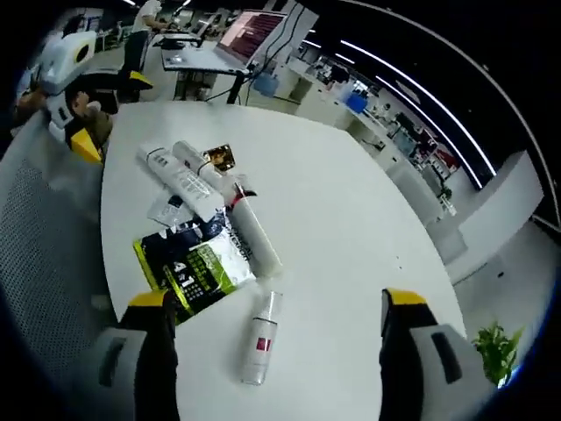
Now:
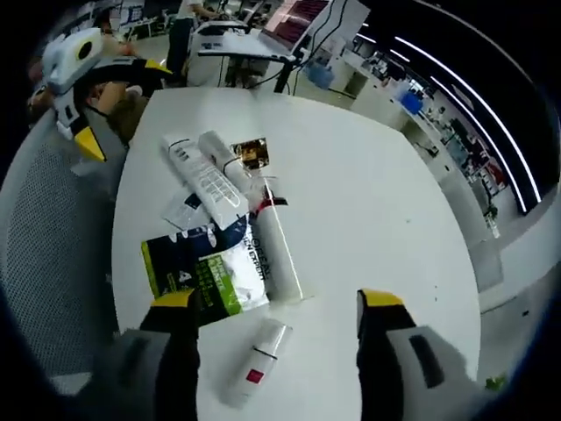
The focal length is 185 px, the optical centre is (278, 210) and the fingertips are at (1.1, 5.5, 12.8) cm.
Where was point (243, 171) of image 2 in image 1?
[215, 172]
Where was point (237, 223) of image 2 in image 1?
[216, 216]
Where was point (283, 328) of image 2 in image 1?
[275, 295]
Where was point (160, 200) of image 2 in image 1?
[144, 202]
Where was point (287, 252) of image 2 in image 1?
[264, 235]
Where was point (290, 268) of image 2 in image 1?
[269, 248]
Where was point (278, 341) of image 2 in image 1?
[274, 307]
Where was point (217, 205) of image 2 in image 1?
[199, 202]
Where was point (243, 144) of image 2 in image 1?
[210, 151]
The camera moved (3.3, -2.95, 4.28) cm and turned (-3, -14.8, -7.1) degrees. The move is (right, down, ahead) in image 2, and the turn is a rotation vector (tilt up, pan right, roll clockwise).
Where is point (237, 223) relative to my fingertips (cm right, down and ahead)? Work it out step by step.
Same point in image 1: (216, 216)
Lens distortion: small
Corrected for the turn = (216, 216) rotated by (3, 14.8, 7.1) degrees = (266, 202)
Parallax in x = 266 - 237 = 29 px
Pixels from centre = 266 - 278 = -12 px
Depth = (focal length * move right - pixels from centre * move ahead) / parallax = (185 * 3.3 - (-12) * 4.28) / 29 = (610.5 - (-51.36)) / 29 = 661.86 / 29 = 22.8 cm
Right of the camera = (x - centre x) * depth / focal length = (237 - 278) * 22.8 / 185 = -5.1 cm
Down from the camera = (y - centre y) * depth / focal length = (223 - 210) * 22.8 / 185 = 1.6 cm
From the fingertips = (right, down, depth) - fingertips = (-5.1, 1.6, 22.8) - (1.1, 5.5, 12.8) = (-6.2, -3.9, 10.0) cm
Between the fingers? no
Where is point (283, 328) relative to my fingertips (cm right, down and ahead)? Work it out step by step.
Same point in image 1: (275, 295)
Lens distortion: too large to triangulate
Estimated depth ~ 16.6 cm
Right of the camera ~ 0.5 cm
Down from the camera ~ 12.5 cm
From the fingertips = (right, down, depth) - fingertips = (0.5, 12.5, 16.6) - (1.1, 5.5, 12.8) = (-0.6, 7.0, 3.8) cm
Between the fingers? no
